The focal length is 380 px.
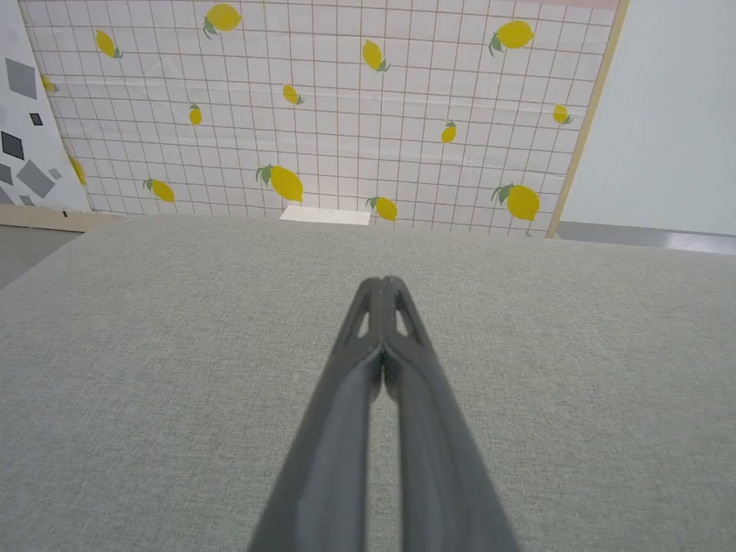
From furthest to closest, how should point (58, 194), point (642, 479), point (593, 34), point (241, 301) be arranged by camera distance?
point (58, 194) > point (593, 34) > point (241, 301) > point (642, 479)

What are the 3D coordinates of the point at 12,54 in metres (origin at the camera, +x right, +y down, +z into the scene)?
(-0.825, -0.515, 0.805)

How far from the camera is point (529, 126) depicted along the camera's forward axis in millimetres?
809

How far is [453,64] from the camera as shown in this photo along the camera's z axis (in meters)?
0.75

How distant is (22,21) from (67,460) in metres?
1.06

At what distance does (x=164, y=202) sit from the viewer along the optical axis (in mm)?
1002

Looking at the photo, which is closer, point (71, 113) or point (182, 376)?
point (182, 376)

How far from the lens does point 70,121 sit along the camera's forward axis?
89.3cm

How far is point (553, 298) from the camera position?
32.1cm

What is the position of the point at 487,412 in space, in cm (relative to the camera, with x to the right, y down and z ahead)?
(7.2, 8.2, 22.6)

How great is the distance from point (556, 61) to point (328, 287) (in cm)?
73.4

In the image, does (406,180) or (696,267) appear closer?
(696,267)

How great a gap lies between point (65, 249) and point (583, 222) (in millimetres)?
1217

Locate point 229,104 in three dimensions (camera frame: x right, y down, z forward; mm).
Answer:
(-317, -393, 840)

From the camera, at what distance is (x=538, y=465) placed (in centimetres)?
20.2

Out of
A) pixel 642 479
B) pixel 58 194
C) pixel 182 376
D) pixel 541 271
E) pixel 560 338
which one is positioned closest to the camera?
pixel 642 479

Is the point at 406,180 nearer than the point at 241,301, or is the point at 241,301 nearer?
the point at 241,301

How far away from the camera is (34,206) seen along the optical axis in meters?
1.05

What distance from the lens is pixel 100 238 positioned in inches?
16.28

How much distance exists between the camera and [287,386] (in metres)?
0.24

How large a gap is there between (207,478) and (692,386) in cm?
30.6

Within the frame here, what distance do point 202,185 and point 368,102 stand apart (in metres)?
0.48

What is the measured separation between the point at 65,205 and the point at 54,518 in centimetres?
116.2
